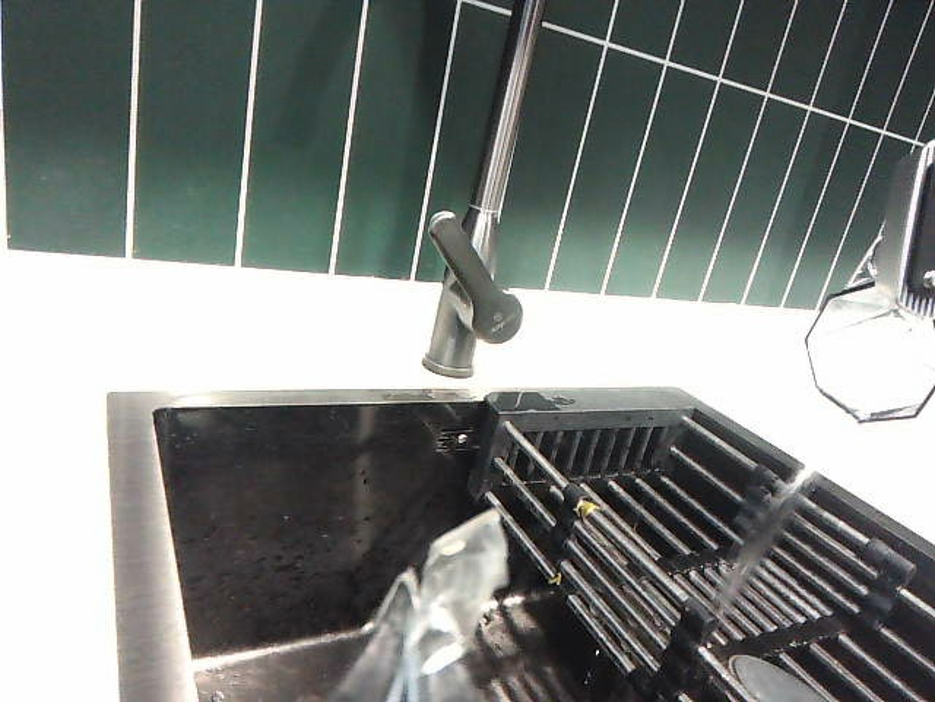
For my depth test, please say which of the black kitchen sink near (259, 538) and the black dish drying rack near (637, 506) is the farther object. the black dish drying rack
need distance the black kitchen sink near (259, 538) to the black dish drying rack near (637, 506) 302 millimeters
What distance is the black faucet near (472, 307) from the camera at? 490 millimeters
